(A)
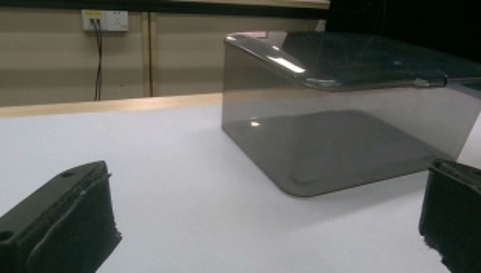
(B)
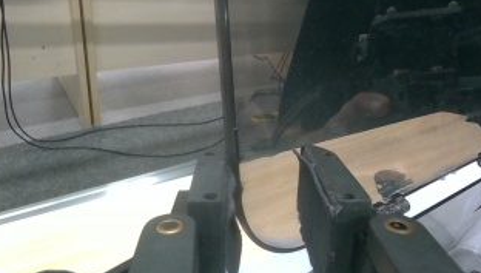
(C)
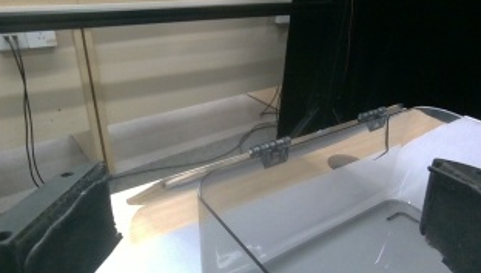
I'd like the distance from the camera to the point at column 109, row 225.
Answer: 3.4 inches
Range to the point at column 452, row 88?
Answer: 45.4 inches
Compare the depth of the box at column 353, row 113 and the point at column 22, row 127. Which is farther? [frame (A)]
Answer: the point at column 22, row 127
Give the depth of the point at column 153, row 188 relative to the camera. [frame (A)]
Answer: 10.6 inches
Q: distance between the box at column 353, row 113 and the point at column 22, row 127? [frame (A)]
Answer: 12.8 inches
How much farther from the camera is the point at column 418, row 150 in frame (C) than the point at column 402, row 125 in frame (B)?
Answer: 4.3 inches
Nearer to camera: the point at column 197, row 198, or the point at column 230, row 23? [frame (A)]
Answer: the point at column 197, row 198
